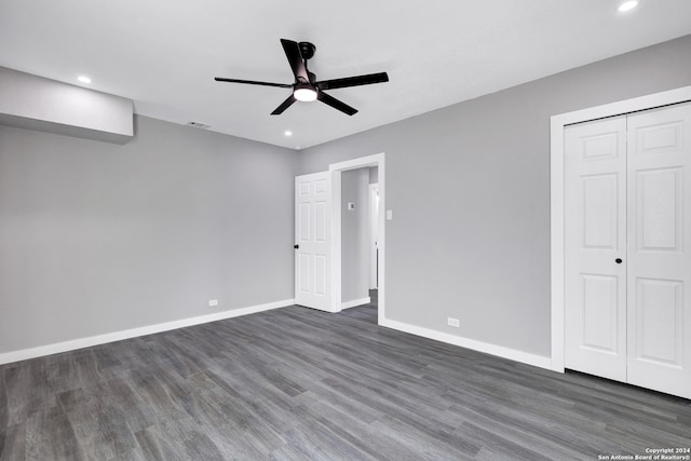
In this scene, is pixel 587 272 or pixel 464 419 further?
pixel 587 272

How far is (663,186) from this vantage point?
248 cm

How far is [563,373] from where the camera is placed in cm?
287

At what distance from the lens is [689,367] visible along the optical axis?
2.37m

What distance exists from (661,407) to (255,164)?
17.6 feet

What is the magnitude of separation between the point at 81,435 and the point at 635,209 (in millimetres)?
4489

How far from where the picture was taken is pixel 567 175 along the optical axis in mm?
2914

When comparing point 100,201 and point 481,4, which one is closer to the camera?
point 481,4

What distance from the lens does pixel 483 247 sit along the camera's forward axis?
11.2 feet

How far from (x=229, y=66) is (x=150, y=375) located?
295cm

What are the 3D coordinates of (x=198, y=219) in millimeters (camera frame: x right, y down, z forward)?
(-2148, -157, 4496)

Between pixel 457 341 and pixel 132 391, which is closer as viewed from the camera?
pixel 132 391

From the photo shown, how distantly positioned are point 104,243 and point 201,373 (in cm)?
211

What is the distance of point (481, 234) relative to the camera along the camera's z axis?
3.43 metres

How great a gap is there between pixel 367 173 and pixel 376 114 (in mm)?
1753

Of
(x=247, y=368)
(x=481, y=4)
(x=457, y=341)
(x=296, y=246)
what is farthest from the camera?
(x=296, y=246)

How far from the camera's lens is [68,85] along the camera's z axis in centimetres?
314

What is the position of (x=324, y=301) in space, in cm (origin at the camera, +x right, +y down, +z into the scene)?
(-35, 118, 511)

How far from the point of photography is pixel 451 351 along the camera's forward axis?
11.2 feet

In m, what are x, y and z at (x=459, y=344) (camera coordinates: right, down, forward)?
(1.32, 1.32, 3.57)

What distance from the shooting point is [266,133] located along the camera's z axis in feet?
15.6

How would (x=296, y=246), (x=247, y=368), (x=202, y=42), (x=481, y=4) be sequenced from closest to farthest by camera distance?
1. (x=481, y=4)
2. (x=202, y=42)
3. (x=247, y=368)
4. (x=296, y=246)

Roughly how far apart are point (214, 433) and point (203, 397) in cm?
52
